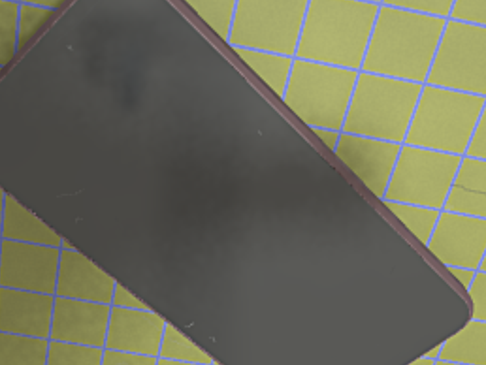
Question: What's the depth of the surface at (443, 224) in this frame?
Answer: 19.9cm

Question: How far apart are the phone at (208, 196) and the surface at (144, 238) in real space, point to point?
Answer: 2.3cm

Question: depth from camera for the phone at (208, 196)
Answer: 18.3cm

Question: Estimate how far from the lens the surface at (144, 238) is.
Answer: 18.8cm

